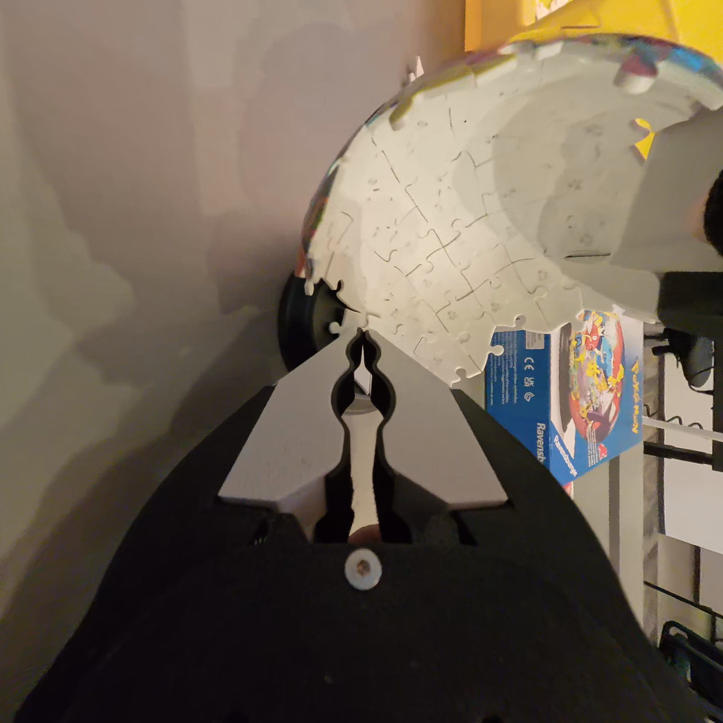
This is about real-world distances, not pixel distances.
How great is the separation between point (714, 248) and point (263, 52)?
7.01 inches

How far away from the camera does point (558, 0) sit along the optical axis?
11.15 inches

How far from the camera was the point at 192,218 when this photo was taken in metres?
0.12

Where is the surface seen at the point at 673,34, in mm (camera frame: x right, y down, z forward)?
(162, -170, 157)

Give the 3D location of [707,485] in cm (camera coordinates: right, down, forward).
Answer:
(375.6, 134.2, 329.0)

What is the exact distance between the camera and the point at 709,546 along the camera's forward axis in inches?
128.10

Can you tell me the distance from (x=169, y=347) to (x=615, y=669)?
0.14 meters

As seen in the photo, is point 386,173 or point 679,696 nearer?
point 679,696

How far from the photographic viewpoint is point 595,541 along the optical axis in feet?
0.19

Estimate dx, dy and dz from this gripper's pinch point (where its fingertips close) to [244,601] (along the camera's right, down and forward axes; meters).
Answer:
(-0.018, 0.051, -0.107)

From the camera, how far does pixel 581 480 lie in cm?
35.6

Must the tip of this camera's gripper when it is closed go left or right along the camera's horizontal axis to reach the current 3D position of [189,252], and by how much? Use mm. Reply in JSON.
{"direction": "left", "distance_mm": 67}

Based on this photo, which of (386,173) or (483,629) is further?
(386,173)

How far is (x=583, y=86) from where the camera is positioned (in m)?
0.08

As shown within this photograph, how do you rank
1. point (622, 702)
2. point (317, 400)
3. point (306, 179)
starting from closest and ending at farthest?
point (622, 702), point (317, 400), point (306, 179)

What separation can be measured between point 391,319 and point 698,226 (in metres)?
0.11

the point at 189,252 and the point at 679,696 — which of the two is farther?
the point at 189,252

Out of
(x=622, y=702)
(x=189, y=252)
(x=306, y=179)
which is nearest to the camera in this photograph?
(x=622, y=702)

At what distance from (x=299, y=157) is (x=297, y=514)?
152 mm

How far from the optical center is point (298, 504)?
6.5 cm

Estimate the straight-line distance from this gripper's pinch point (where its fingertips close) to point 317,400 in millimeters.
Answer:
69

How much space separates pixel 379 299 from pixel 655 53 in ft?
0.36

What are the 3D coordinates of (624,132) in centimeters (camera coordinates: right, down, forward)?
(7.7, -6.7, 8.9)

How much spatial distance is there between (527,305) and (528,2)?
16.7cm

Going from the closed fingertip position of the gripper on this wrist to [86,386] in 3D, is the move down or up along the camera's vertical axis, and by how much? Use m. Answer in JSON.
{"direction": "down", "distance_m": 0.023}

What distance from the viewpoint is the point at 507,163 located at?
114 millimetres

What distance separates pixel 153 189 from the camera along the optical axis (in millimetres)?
111
